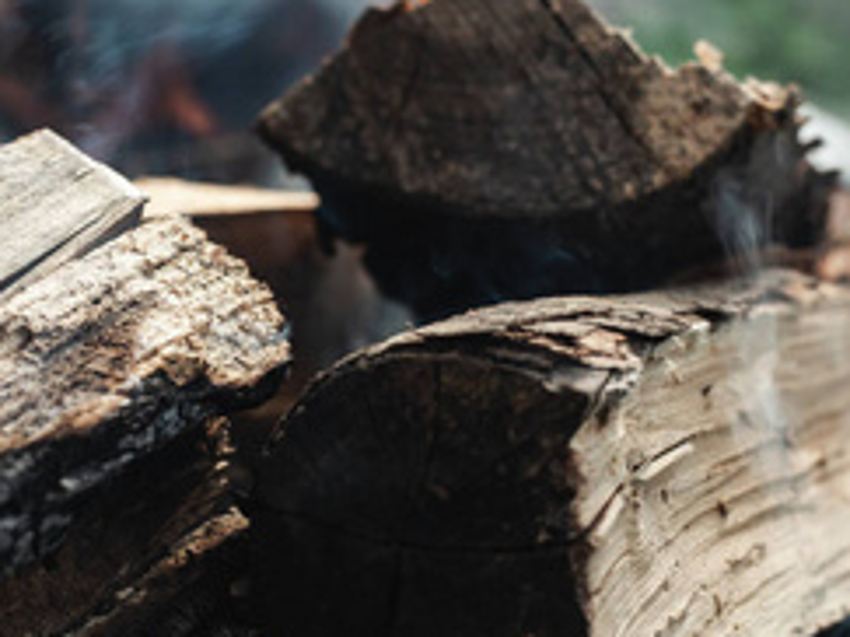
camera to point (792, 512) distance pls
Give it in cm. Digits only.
48.1

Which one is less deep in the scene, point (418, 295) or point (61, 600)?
point (61, 600)

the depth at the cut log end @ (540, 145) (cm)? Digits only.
48.8

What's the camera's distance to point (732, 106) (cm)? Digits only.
47.9

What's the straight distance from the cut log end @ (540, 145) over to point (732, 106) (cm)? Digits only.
4.6

